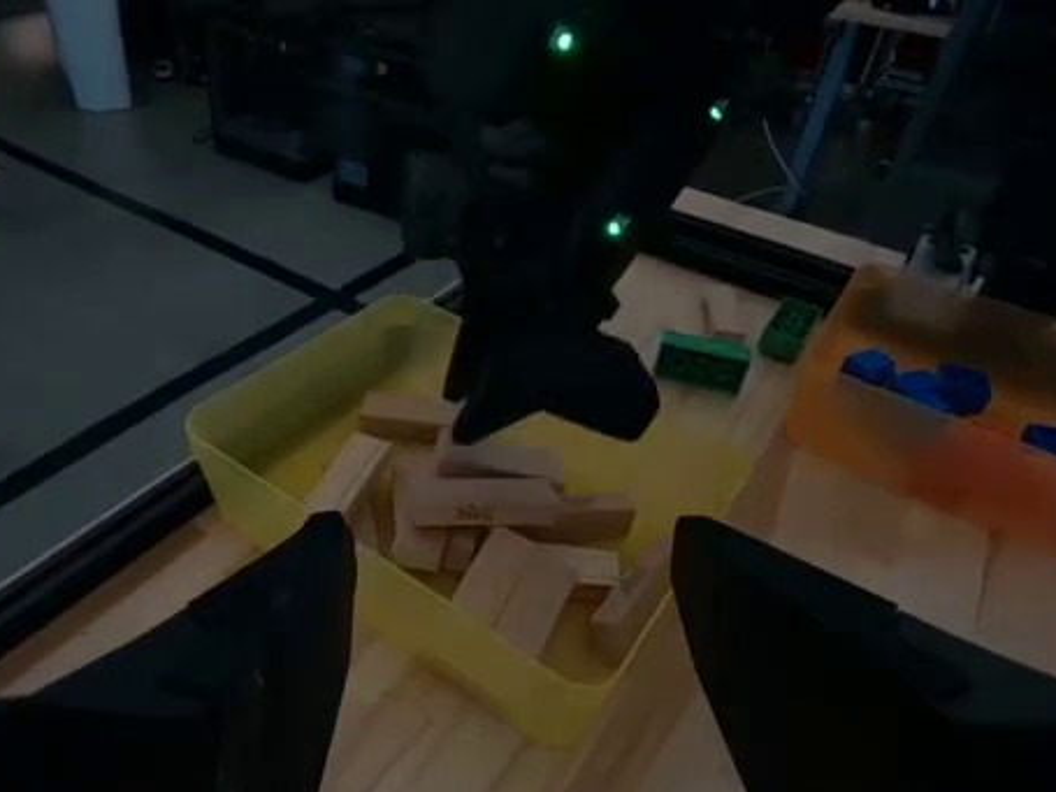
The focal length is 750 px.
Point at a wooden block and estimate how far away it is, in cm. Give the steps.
Position in the image: (456, 502)
Endpoints: (402, 502), (560, 502)
Apparent size = 560 - 402 = 158 px
Real size ~ 8.5 cm
Depth = focal length * real size / apparent size = 750 * 8.5 / 158 = 40.3 cm
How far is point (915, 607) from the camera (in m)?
0.414
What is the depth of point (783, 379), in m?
0.575
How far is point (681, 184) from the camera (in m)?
0.310
